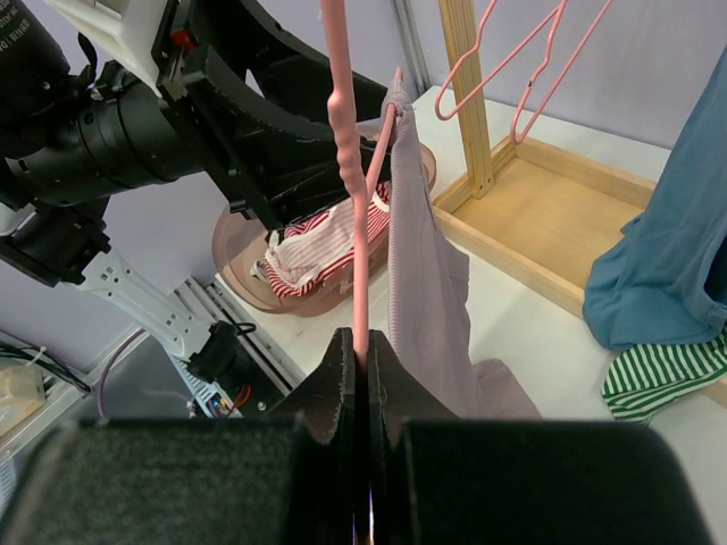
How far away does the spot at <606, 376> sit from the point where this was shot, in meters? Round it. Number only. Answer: 0.58
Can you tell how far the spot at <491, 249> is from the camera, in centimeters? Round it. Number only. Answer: 71
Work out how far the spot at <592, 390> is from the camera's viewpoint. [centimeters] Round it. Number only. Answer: 58
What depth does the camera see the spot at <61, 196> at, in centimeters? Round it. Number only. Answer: 25
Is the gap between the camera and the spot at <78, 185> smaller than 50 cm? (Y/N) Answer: Y
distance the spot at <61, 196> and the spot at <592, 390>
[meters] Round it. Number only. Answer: 0.60
